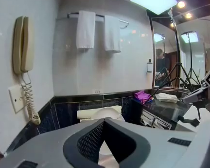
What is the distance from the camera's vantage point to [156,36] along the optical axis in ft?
2.818

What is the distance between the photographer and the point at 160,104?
654 millimetres

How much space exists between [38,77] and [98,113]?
0.462 meters

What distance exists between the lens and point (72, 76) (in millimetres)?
599

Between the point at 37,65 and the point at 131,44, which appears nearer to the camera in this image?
the point at 37,65

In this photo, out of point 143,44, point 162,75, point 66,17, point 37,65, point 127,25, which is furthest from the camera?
point 162,75

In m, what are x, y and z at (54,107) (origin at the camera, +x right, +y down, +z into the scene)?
(-0.454, 0.217, 0.564)

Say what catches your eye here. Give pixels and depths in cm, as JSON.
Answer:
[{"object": "seat", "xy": [108, 113], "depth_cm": 55.2}]

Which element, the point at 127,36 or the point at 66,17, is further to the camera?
the point at 127,36

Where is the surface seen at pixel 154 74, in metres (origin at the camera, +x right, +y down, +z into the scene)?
(0.676, -0.128, 0.885)

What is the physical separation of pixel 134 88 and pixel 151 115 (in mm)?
353

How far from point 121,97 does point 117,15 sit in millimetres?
912

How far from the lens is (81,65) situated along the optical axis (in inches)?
23.92

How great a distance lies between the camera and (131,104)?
33.30 inches

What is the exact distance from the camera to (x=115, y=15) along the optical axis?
24.27 inches

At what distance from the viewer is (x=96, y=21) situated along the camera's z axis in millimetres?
575

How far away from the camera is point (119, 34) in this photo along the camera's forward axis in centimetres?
57.2

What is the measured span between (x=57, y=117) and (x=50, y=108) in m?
0.187
